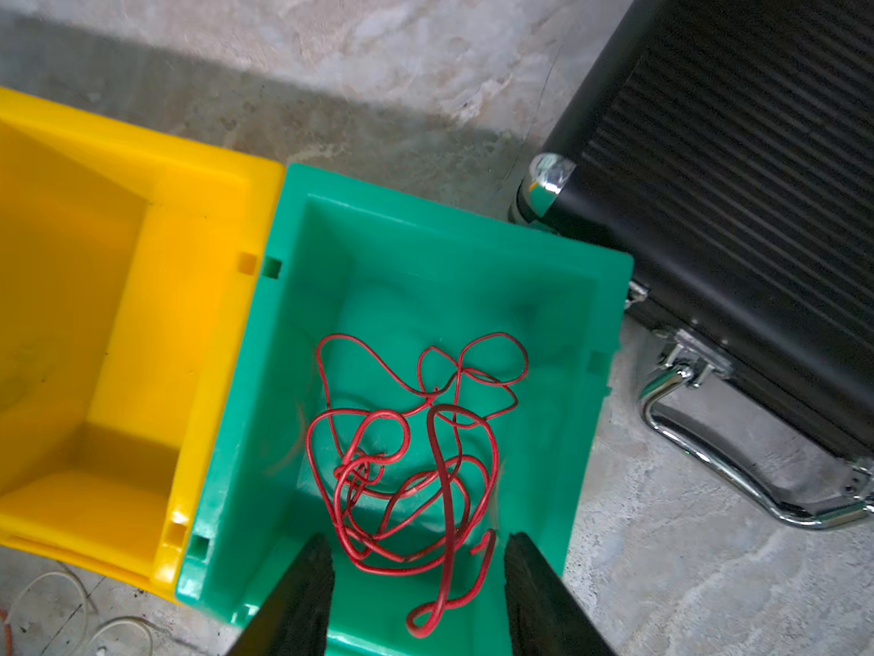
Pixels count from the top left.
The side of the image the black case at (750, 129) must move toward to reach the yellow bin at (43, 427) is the left.
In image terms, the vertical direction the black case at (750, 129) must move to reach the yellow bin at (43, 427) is down.
